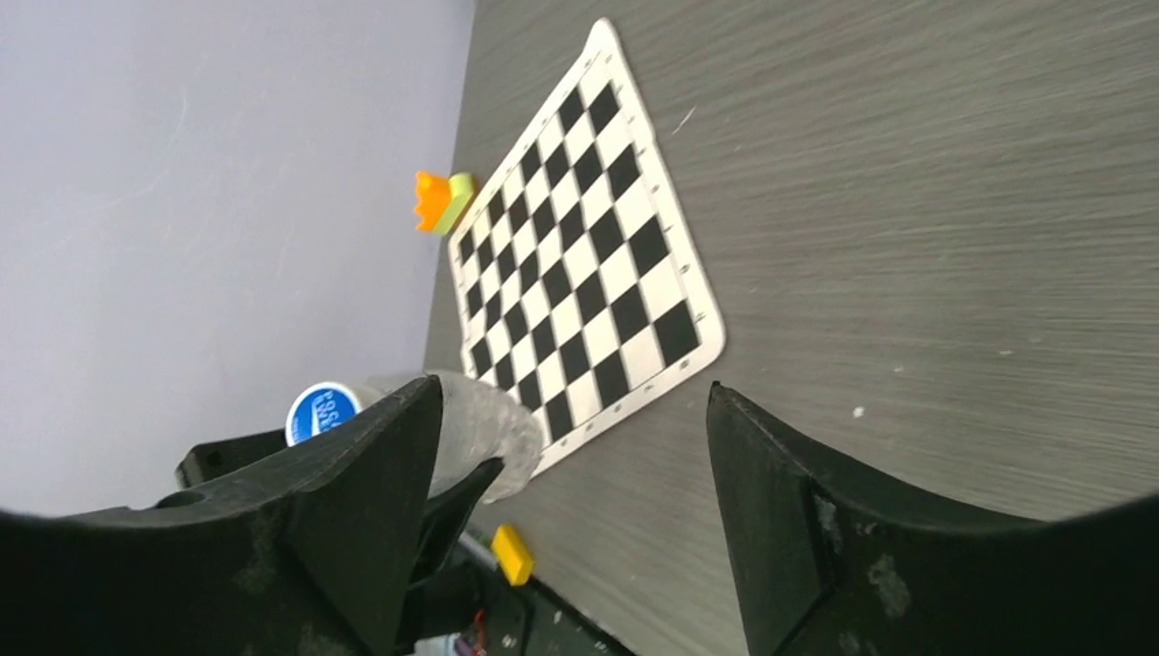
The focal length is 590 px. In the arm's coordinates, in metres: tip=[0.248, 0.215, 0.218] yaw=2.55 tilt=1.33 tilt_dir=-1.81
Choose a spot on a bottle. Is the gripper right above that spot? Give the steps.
Bottle: pixel (492, 429)
Going straight down, the gripper lands at: (944, 439)
Gap right in the image ≈ -0.132 m
Gap up in the image ≈ 0.005 m
Image right, in the arm's axes = (cos(yaw), sin(yaw)) = (cos(2.55), sin(2.55)) = (-0.830, 0.558)
Image up, in the arm's axes = (-sin(yaw), cos(yaw)) = (-0.558, -0.830)
Move = gap right × image right + gap up × image up = -0.132 × (-0.830, 0.558) + 0.005 × (-0.558, -0.830) = (0.107, -0.078) m
Goal = tip + move = (0.248, 0.215) + (0.107, -0.078) = (0.355, 0.137) m
Distance to move = √(0.107² + (-0.078)²) = 0.132 m
Lined up (within 0.02 m)? 0.132 ≥ 0.02, so no
